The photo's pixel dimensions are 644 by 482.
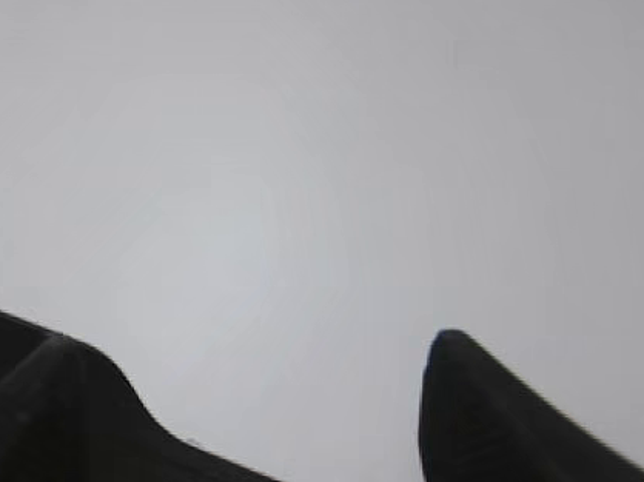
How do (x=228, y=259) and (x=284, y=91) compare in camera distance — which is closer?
(x=228, y=259)

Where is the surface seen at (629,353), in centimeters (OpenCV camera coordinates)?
(13.1, 4.8, 33.7)

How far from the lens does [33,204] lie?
1.193 feet

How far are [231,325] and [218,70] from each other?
0.140 m

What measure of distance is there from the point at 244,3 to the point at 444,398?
0.343 m

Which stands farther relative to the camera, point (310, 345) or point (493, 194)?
point (493, 194)

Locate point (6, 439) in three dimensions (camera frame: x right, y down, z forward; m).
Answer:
(-0.036, 0.023, 0.085)

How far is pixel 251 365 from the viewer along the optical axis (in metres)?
0.334

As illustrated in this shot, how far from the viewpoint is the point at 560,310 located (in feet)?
1.130

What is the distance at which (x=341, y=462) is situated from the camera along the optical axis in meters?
0.318

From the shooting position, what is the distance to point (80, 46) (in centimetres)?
40.0

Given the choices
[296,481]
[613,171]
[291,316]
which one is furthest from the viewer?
[613,171]

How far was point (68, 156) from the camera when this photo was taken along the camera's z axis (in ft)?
1.227

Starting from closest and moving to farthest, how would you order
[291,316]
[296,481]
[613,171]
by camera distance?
[296,481]
[291,316]
[613,171]

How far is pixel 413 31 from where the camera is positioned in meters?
0.404

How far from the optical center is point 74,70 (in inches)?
15.52

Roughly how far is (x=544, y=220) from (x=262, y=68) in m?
0.160

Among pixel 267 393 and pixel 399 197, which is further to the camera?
pixel 399 197

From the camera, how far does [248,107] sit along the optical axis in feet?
1.266

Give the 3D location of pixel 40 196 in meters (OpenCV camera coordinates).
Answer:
(-0.139, -0.022, 0.365)

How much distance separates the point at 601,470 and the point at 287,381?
255 millimetres

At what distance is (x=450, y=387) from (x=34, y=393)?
5.5 cm
